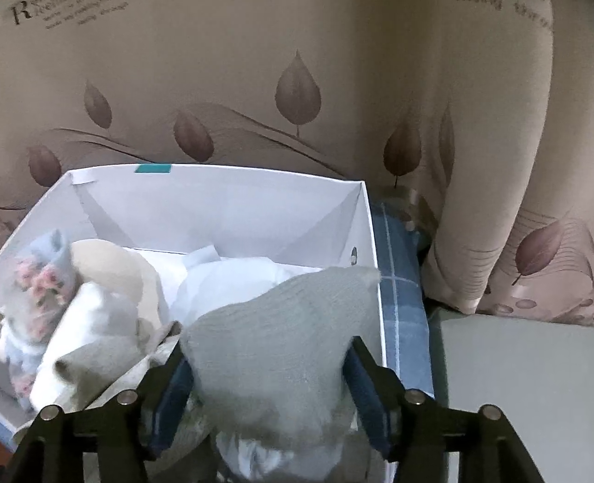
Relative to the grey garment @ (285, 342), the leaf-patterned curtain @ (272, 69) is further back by 0.18 meters.
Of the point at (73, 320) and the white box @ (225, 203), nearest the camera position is the point at (73, 320).
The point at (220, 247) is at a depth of 0.29 meters.
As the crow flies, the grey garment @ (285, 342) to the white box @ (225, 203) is 0.18 meters.
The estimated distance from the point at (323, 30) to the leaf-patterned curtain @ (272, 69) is 0.07 meters.
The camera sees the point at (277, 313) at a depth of 0.10 meters.
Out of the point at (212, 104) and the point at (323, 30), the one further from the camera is the point at (212, 104).
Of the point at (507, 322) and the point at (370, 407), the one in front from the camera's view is the point at (370, 407).
